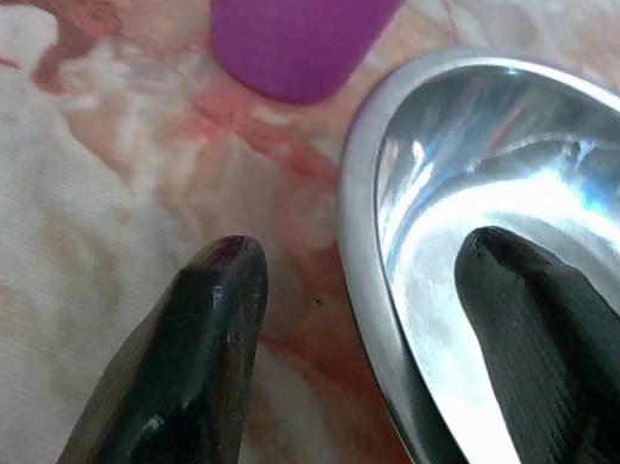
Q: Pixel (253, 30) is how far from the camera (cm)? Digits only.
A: 14.3
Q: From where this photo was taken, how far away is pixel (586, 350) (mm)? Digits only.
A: 62
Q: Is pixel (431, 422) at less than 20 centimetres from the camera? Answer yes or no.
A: yes
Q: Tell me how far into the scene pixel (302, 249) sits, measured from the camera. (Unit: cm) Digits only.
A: 13.5
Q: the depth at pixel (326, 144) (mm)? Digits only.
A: 161
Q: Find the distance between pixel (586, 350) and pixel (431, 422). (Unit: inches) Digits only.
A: 1.0
